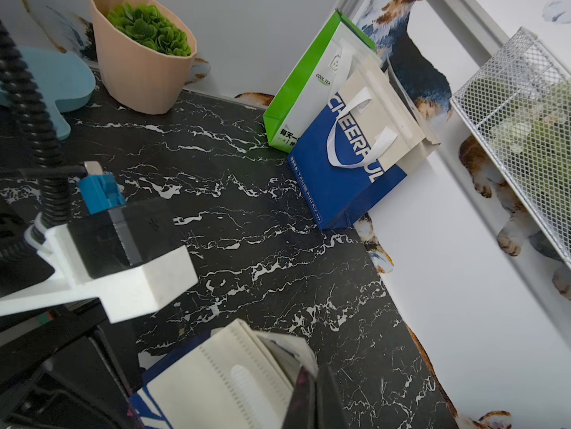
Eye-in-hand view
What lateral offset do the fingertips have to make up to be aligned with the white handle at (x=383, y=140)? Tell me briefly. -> About 11.0 centimetres to the right.
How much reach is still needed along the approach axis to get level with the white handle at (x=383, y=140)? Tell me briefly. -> Something like 40.4 centimetres.
